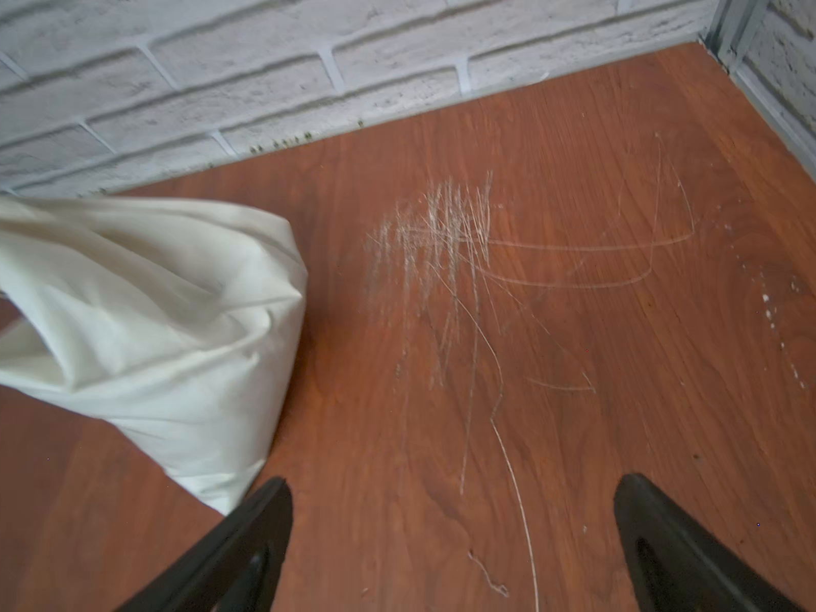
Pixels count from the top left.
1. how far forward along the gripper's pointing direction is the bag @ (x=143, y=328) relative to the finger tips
9.4 centimetres
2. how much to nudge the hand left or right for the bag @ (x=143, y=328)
16.9 centimetres to the left
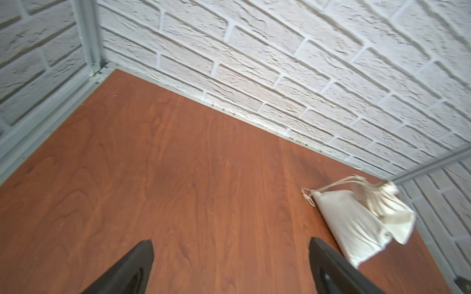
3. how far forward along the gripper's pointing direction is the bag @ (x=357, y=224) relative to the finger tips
20.7 centimetres
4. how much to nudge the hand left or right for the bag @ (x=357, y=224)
28.9 centimetres to the right
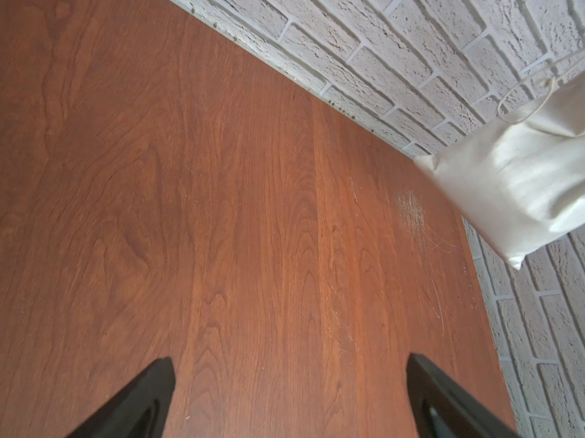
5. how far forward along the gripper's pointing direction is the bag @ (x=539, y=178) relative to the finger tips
20.4 centimetres
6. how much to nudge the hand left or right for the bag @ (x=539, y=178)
27.6 centimetres to the right
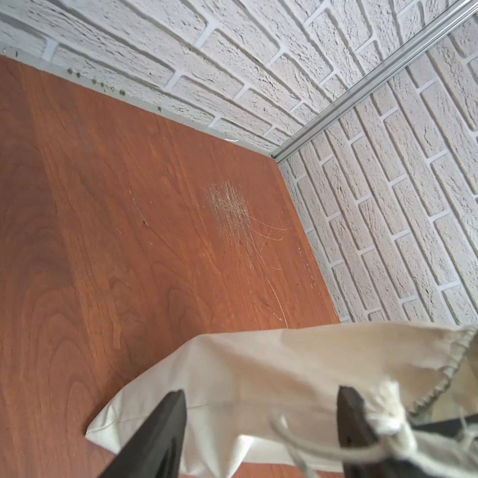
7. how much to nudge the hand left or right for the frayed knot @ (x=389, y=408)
3.5 centimetres to the right
